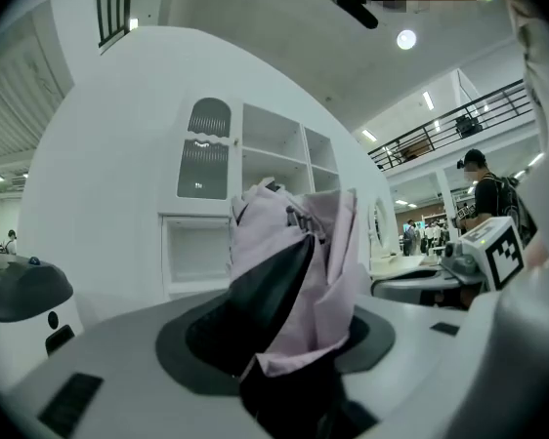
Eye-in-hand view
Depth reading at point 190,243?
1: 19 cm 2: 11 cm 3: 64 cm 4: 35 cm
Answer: 3
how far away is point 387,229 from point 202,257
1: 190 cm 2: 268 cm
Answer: 1
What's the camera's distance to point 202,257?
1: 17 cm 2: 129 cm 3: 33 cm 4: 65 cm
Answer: 4
